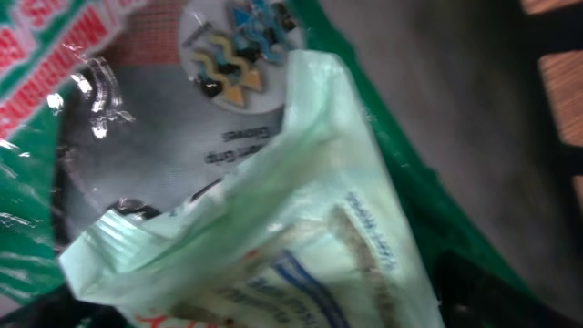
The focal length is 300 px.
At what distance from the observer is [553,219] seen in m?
0.097

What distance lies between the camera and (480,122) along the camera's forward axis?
3.56 inches

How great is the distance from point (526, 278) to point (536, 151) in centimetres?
5.0

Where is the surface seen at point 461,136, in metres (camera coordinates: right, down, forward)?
(0.053, -0.009, 0.092)

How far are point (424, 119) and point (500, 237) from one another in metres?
0.052

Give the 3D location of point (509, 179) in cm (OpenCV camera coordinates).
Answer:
(7.1, 0.5, 9.5)

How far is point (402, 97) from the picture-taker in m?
0.090

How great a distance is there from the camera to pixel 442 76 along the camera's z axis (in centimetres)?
8.7

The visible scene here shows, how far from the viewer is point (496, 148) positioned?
0.092 metres

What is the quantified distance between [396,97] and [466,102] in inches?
0.83

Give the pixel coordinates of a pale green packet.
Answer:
(301, 200)

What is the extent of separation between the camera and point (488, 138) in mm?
92

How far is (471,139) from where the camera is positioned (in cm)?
9.3

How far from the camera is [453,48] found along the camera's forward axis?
0.085 metres

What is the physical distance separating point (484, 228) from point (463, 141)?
33 mm
